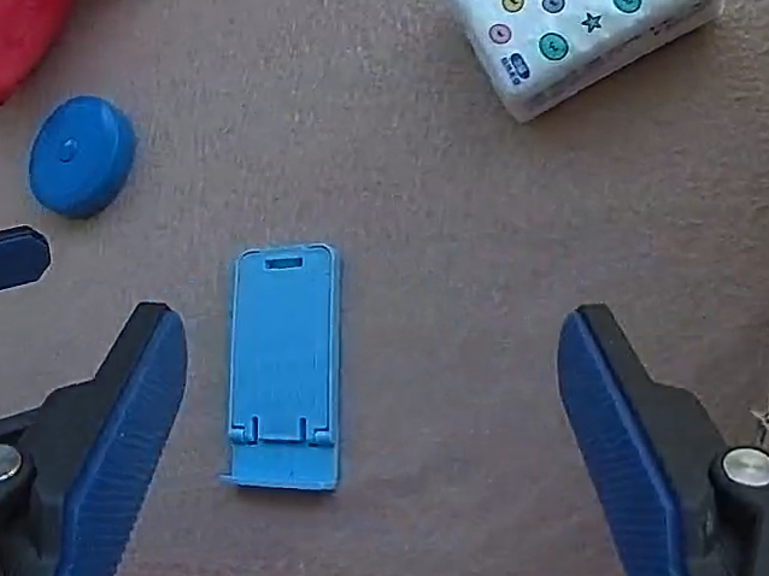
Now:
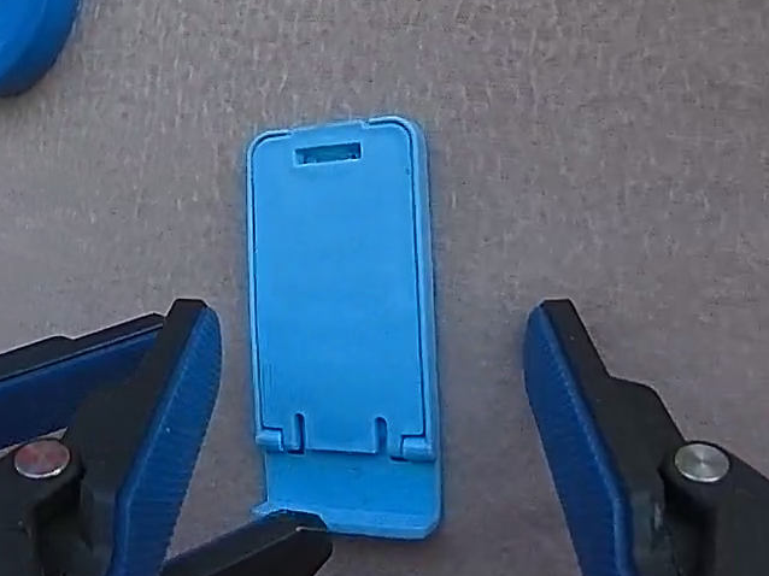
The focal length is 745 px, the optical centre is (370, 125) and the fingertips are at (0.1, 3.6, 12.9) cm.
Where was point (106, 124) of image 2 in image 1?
[147, 241]
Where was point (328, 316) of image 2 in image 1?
[275, 358]
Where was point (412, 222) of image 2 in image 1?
[329, 305]
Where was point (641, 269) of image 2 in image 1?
[455, 334]
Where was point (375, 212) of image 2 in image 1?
[308, 298]
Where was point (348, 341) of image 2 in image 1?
[286, 372]
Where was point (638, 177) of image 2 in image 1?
[457, 281]
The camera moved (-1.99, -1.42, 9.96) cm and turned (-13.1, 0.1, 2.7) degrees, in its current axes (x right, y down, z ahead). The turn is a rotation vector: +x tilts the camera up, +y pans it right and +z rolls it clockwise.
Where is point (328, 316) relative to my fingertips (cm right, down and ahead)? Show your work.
Same point in image 1: (275, 358)
Lens distortion: too large to triangulate
Depth by eye: about 13.6 cm
Right of the camera = (x - centre x) * depth / focal length = (328 - 370) * 13.6 / 745 = -0.8 cm
Down from the camera = (y - centre y) * depth / focal length = (316 - 125) * 13.6 / 745 = 3.5 cm
Offset = (right, down, depth) - fingertips = (-0.8, 3.5, 13.6) - (0.1, 3.6, 12.9) = (-0.9, -0.1, 0.7) cm
If I closed now, would that point be between the fingertips? maybe
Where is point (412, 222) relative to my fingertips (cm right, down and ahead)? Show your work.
Same point in image 1: (329, 305)
Lens distortion: small
Corrected for the turn = (329, 305) rotated by (13.1, -0.1, -2.7) degrees = (333, 133)
Parallax in y = 133 - 222 = -89 px
Pixels from centre = 133 - 125 = 8 px
Depth = (focal length * move down - pixels from centre * move ahead) / parallax = (745 * (-1.42) - 8 * 9.96) / (-89) = (-1057.9 - 79.68) / (-89) = -1137.58 / (-89) = 12.8 cm
Right of the camera = (x - centre x) * depth / focal length = (412 - 370) * 12.8 / 745 = 0.7 cm
Down from the camera = (y - centre y) * depth / focal length = (222 - 125) * 12.8 / 745 = 1.7 cm
Offset = (right, down, depth) - fingertips = (0.7, 1.7, 12.8) - (0.1, 3.6, 12.9) = (0.6, -1.9, -0.1) cm
If I closed now, would that point be between the fingertips? no
